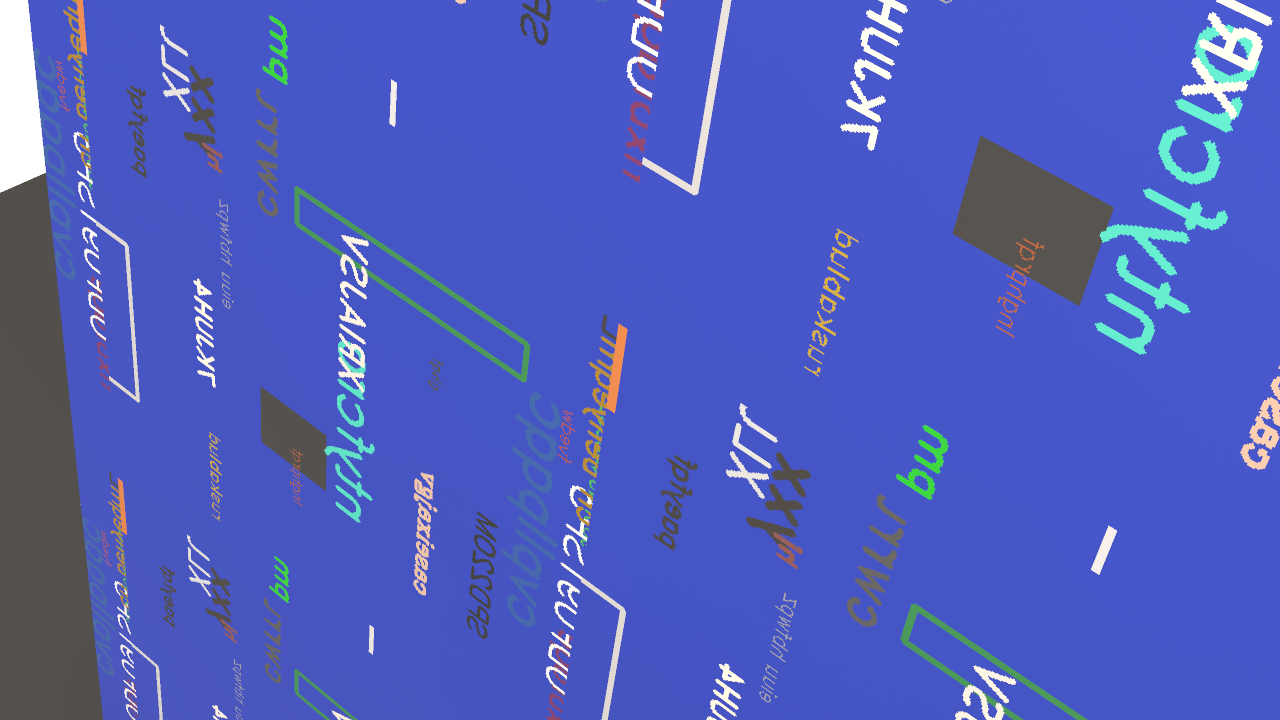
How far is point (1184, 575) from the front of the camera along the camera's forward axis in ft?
0.56

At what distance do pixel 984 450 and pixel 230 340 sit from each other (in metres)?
0.12

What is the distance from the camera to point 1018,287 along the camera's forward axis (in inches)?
6.62

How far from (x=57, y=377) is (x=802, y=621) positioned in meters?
0.28

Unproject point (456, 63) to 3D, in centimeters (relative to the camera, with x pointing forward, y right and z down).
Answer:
(20.4, -1.9, -3.1)

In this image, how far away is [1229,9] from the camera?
0.14m

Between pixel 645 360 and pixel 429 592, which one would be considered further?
pixel 429 592

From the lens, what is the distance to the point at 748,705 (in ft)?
0.73

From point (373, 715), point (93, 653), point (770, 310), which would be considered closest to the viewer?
point (770, 310)

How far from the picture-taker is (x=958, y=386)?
0.585ft

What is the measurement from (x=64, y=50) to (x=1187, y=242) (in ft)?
0.53

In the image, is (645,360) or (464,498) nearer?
(645,360)

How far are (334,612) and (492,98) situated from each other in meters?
0.10

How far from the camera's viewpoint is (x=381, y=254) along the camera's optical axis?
230 millimetres

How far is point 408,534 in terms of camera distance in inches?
10.04

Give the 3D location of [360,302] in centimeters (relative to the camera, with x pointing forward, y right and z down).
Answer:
(23.7, -3.4, -0.7)

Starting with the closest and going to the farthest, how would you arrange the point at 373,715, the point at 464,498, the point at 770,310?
1. the point at 770,310
2. the point at 464,498
3. the point at 373,715

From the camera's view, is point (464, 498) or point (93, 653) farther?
point (93, 653)

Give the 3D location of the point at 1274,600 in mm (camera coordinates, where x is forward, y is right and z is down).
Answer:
(165, 54, 21)

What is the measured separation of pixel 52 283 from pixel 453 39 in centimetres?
29.5

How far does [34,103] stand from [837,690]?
4.820 ft

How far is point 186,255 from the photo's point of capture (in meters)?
0.26

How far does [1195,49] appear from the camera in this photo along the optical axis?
0.15 m
